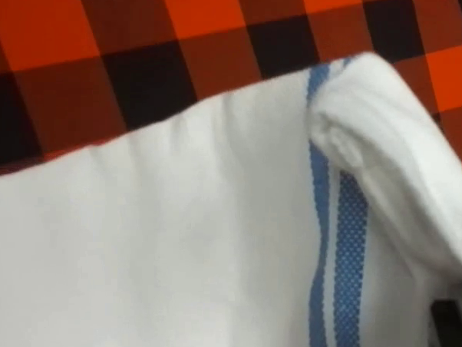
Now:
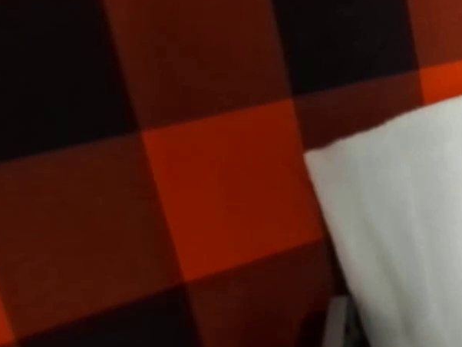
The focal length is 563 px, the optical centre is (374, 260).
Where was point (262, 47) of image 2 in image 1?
out of view
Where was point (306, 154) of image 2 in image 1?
out of view
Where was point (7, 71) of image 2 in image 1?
out of view
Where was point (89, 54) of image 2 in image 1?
out of view
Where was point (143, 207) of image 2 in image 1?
out of view
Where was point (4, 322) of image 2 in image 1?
out of view
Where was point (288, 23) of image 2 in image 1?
out of view
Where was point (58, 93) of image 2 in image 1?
out of view
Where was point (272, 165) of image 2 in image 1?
out of view
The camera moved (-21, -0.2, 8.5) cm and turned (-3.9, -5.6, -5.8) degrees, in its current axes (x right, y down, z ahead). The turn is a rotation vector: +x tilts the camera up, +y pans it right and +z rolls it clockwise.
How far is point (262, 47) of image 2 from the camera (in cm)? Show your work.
Same point in image 1: out of view, so can't triangulate
Depth: about 14.6 cm
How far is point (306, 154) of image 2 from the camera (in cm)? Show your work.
Same point in image 1: out of view, so can't triangulate
Depth: about 15.4 cm
